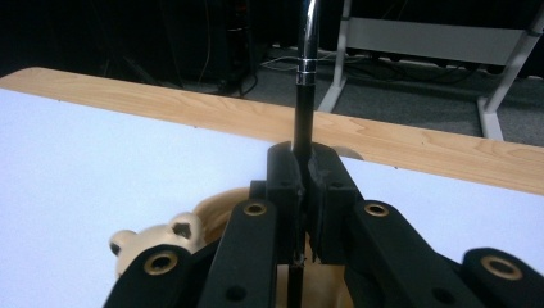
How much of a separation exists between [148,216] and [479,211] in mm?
253

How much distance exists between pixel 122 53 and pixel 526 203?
1.518 m

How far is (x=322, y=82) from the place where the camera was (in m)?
1.742

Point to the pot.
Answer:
[221,208]

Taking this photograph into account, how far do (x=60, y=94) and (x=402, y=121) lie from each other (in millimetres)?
1422

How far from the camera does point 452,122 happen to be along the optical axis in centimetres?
141.6

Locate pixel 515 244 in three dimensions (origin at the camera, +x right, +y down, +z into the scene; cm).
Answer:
(16.7, 6.2, 19.0)

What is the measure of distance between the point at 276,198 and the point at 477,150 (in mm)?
305

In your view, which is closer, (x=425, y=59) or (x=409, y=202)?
(x=409, y=202)

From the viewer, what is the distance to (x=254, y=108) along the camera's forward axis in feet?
1.194

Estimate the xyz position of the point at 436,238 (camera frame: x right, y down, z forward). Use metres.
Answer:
(0.116, 0.059, 0.195)

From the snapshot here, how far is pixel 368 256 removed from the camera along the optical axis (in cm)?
6.0

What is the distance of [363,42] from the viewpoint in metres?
1.447

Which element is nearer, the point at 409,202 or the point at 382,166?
the point at 409,202

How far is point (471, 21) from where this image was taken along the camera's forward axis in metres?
1.496

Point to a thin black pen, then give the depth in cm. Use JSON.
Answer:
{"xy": [306, 82], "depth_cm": 9.2}

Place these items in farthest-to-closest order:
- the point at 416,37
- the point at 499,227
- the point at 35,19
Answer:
the point at 416,37 > the point at 35,19 > the point at 499,227

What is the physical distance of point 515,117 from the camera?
4.662 ft

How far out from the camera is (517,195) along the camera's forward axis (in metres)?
0.221
